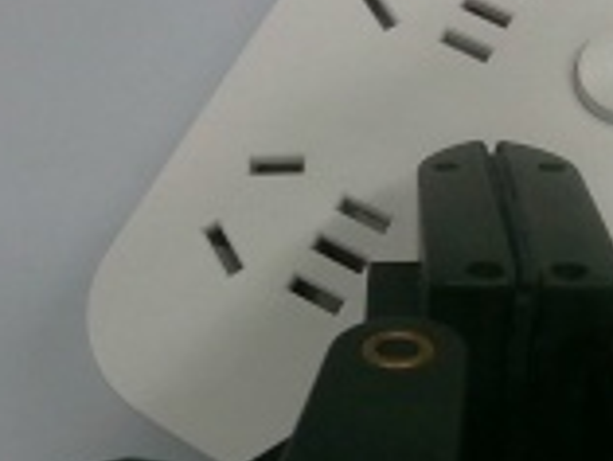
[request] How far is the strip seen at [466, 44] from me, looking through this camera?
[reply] 0.122 m.
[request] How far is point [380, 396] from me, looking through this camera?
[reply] 0.070 m.
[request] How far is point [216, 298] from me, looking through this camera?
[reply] 0.115 m.
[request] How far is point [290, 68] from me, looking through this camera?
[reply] 0.125 m.
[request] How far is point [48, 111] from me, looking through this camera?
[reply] 0.166 m.
